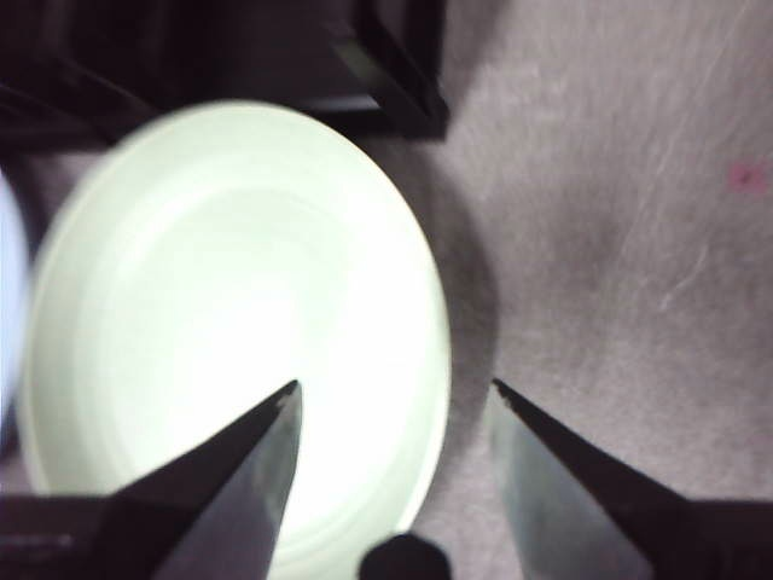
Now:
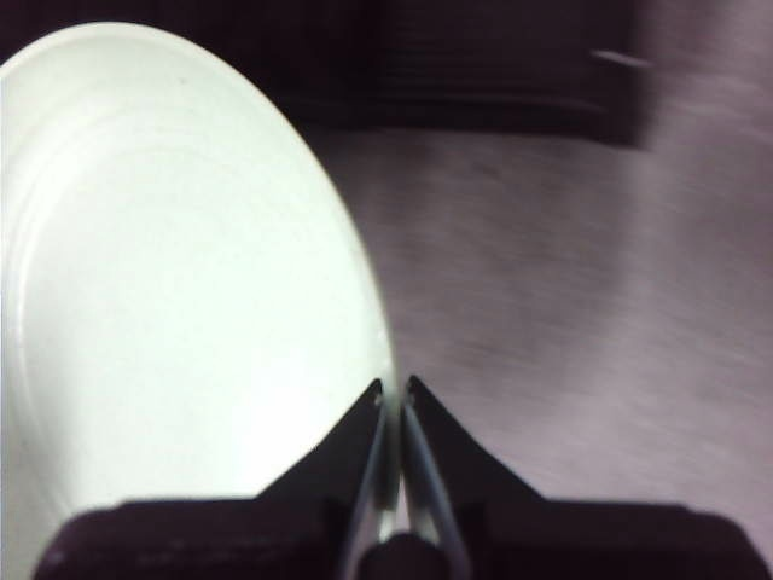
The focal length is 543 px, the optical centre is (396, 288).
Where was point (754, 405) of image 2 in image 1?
[566, 388]
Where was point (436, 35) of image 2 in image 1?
[243, 45]
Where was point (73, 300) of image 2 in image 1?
out of view
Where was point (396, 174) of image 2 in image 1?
hidden
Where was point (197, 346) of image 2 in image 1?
out of view
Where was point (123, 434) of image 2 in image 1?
out of view
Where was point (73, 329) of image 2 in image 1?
out of view
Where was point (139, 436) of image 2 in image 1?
out of view
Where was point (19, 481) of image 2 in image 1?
out of view
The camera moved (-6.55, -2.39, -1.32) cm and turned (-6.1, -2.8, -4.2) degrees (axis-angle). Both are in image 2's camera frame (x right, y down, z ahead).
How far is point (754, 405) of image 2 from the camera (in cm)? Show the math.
Same point in image 1: (566, 388)
Lens distortion: small
With the camera's turn undone = (566, 388) rotated by (6.1, 2.8, 4.2) degrees = (587, 343)
Parallax in x = 587 - 754 = -167 px
Pixels from centre = 587 - 396 = 191 px
Depth = (focal length · move right - pixels from centre · move ahead) / parallax = (543 · (-6.55) - 191 · (-1.32)) / (-167) = (-3556.65 - (-252.12)) / (-167) = -3304.53 / (-167) = 19.8 cm
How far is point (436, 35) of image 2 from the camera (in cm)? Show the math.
Same point in image 1: (243, 45)
Lens distortion: small
With the camera's turn undone = (243, 45) rotated by (6.1, 2.8, 4.2) degrees = (285, -35)
Parallax in x = 285 - 436 = -151 px
Pixels from centre = 285 - 396 = -111 px
Depth = (focal length · move right - pixels from centre · move ahead) / parallax = (543 · (-6.55) - (-111) · (-1.32)) / (-151) = (-3556.65 - 146.52) / (-151) = -3703.17 / (-151) = 24.5 cm
